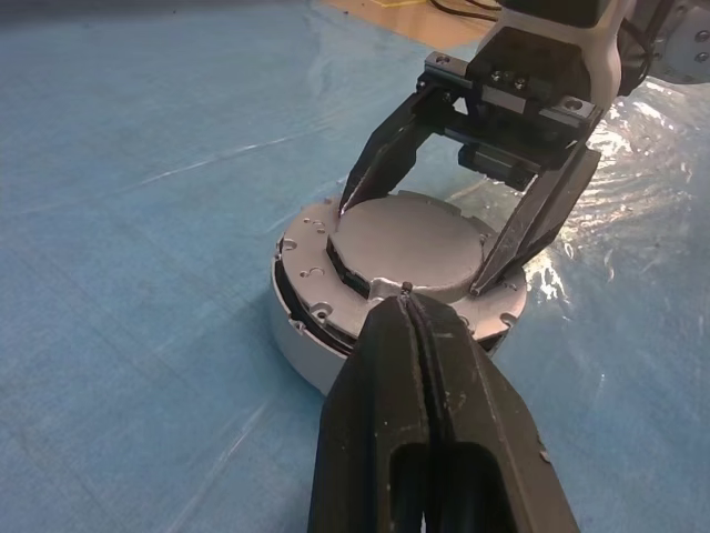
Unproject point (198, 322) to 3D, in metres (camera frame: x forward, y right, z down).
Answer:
(0.183, -0.067, 0.022)

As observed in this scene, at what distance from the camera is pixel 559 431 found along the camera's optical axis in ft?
0.570

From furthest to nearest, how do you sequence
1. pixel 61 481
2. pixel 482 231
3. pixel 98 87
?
pixel 98 87
pixel 482 231
pixel 61 481

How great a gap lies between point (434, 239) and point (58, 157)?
0.745ft

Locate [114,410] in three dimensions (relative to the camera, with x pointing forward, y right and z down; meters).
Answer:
(0.150, -0.084, 0.049)

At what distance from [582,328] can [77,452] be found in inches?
8.78

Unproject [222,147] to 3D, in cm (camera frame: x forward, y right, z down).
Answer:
(28.9, -8.9, -8.2)

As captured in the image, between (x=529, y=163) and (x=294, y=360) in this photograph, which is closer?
(x=294, y=360)

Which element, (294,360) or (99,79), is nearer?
(294,360)

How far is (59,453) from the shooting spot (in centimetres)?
13.7

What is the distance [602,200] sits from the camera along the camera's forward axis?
0.324 metres

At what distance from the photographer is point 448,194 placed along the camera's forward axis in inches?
11.69

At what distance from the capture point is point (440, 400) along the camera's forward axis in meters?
0.063

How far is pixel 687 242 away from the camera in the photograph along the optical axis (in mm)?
300

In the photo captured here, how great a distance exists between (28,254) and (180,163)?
0.102 metres

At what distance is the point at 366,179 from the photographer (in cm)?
17.7

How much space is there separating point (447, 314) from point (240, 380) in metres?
0.109

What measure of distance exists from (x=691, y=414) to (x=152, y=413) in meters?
0.223

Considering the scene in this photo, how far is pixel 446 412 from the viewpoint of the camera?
0.061 metres

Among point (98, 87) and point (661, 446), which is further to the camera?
point (98, 87)

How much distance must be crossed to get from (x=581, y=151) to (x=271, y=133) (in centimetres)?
21.6

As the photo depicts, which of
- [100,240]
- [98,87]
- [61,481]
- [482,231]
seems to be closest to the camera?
[61,481]

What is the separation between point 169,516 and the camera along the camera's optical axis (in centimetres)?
12.9
